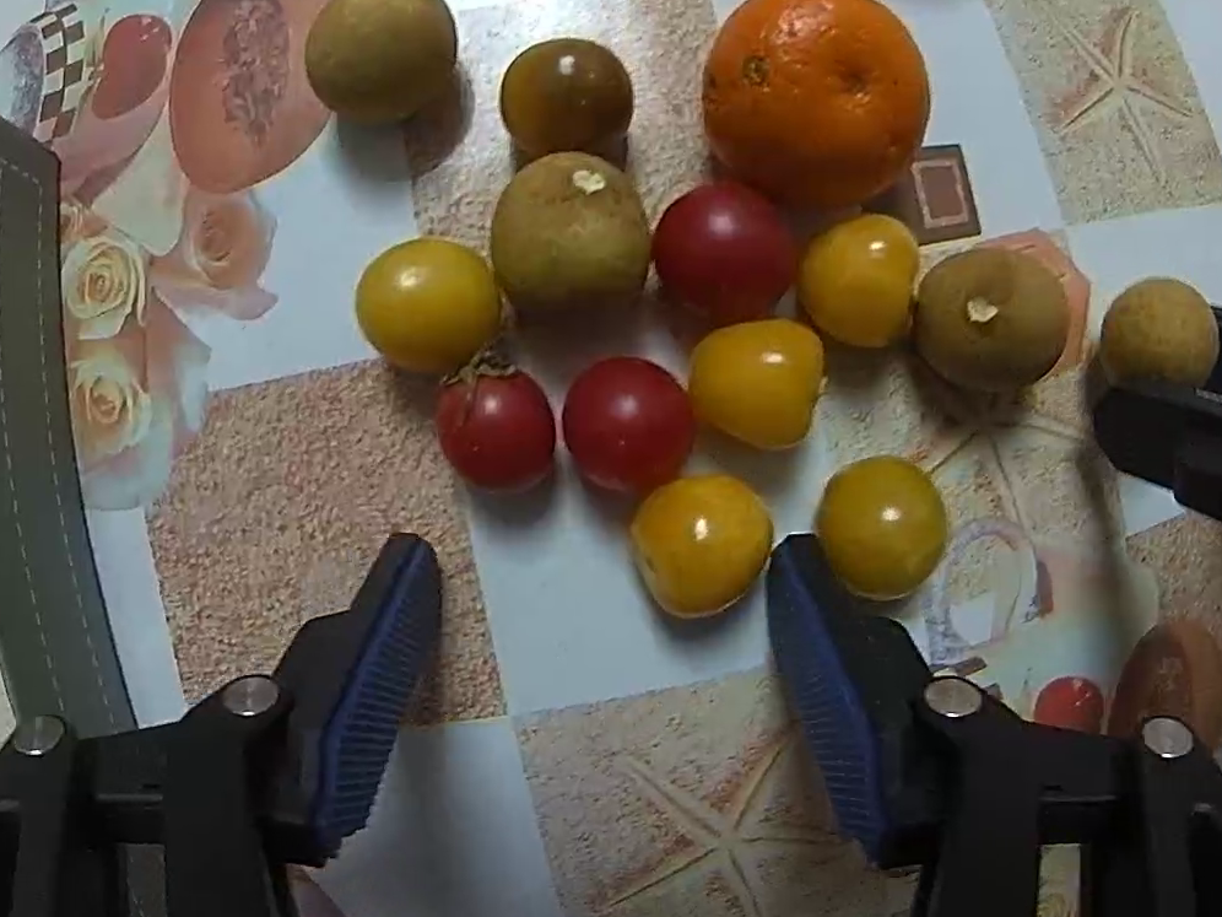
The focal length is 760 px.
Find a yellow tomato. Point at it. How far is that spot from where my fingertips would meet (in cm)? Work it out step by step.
Where the fingertips would meet: at (600, 550), depth ≈ 13.1 cm
Yellow tomato: at (701, 543), depth ≈ 10.7 cm
Forward = object depth - fingertip depth = 10.7 - 13.1 = -2.4 cm
Right of the fingertips ≈ 1.5 cm
Down from the fingertips ≈ -0.7 cm
Distance = sqrt(forward^2 + right^2 + down^2) = sqrt((-2.4)^2 + 1.5^2 + (-0.7)^2) = 2.9 cm
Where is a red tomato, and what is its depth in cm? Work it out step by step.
Location: (627, 422)
Edges: (592, 363), (662, 484)
Apparent span = sqrt((662 - 592)^2 + (484 - 363)^2) = 140 px
Real span ≈ 2.1 cm
Depth = focal length * real span / apparent span = 760 * 2.1 / 140 = 11.4 cm
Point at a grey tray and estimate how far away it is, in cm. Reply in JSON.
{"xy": [7, 377], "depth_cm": 10.5}
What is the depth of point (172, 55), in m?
0.135
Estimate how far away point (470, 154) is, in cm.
13.3
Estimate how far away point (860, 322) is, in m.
0.116
